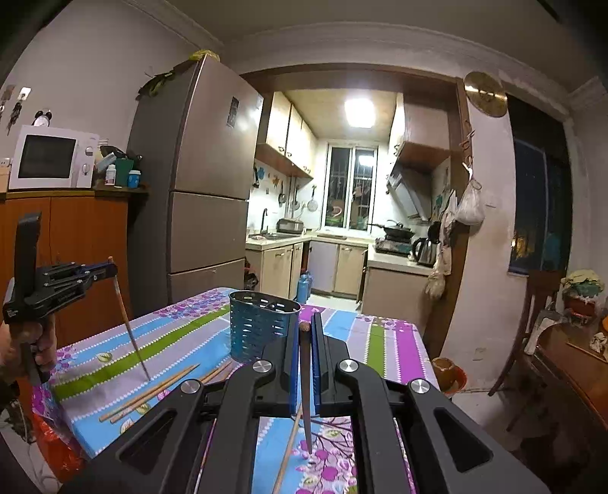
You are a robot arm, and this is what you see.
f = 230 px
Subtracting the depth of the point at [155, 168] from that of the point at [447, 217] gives 34 centimeters.
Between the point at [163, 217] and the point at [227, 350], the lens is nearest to the point at [227, 350].
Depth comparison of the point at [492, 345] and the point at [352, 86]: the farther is the point at [352, 86].
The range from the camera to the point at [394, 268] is 152 centimeters.
